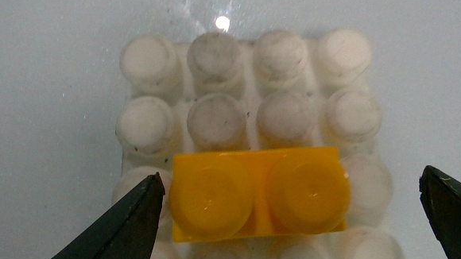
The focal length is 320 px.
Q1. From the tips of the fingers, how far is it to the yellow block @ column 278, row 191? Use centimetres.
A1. 0.8 centimetres

